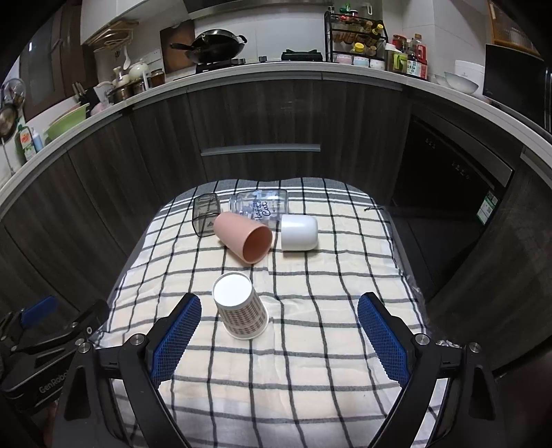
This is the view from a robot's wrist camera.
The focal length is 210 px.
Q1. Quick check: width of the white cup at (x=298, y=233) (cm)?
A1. about 6.5 centimeters

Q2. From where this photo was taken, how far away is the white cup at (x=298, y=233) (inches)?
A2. about 14.6 inches

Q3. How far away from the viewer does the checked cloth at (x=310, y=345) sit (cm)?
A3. about 27.9 centimeters

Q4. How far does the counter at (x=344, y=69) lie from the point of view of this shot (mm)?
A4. about 624 millimeters

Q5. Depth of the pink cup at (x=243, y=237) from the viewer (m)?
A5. about 0.350 meters

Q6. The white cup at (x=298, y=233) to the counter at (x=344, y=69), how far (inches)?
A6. about 29.4 inches

